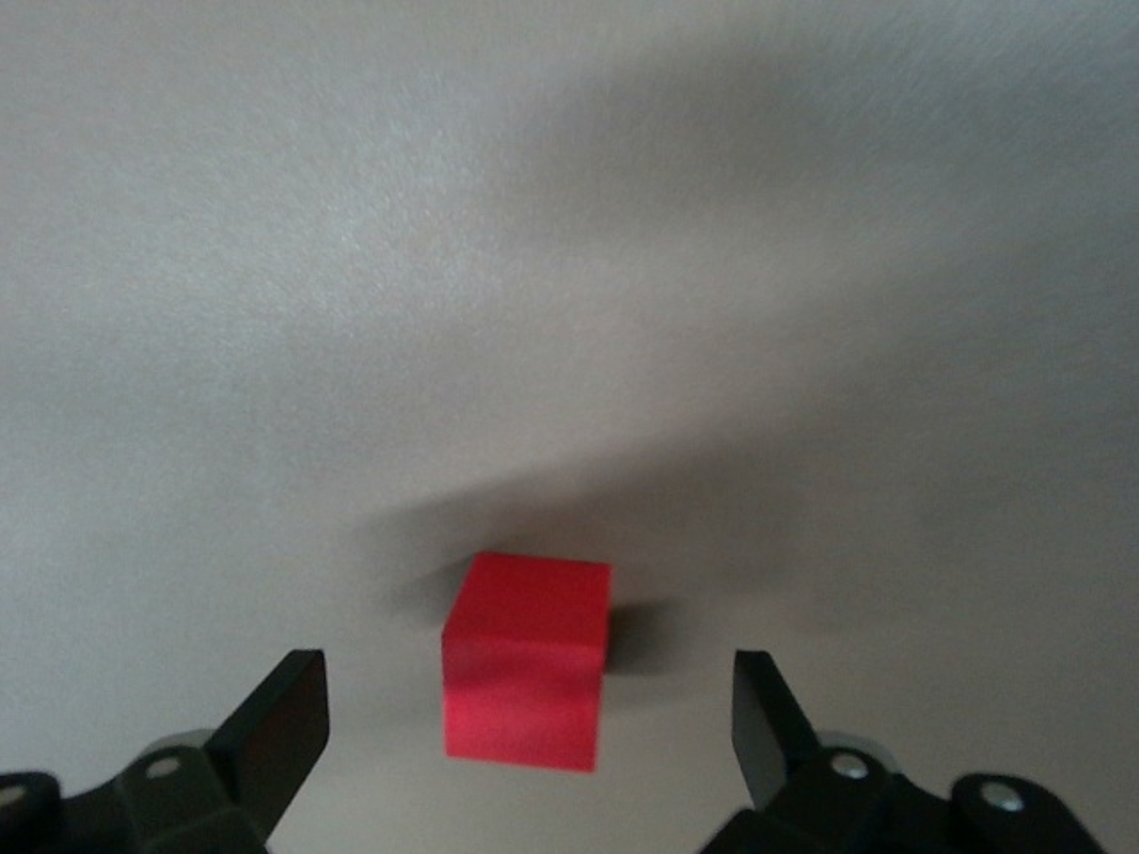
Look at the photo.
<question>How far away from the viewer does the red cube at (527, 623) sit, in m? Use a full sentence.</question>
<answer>The z-distance from the camera to the red cube at (527, 623) is 0.149 m.</answer>
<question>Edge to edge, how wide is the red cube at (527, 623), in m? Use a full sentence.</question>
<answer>The physical width of the red cube at (527, 623) comes out to 0.034 m.</answer>
